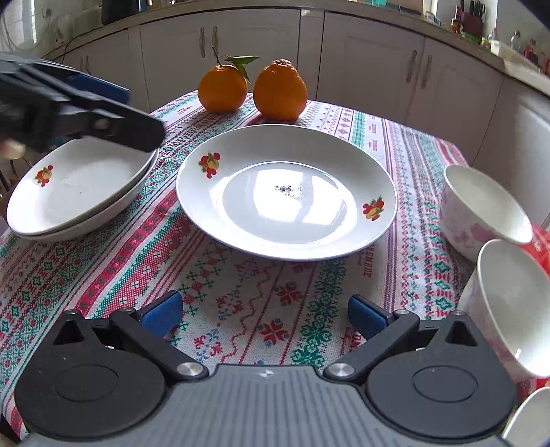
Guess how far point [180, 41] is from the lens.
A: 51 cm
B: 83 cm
B
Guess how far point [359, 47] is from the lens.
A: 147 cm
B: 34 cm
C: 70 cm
C
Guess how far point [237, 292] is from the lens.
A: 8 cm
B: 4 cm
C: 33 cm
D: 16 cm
D
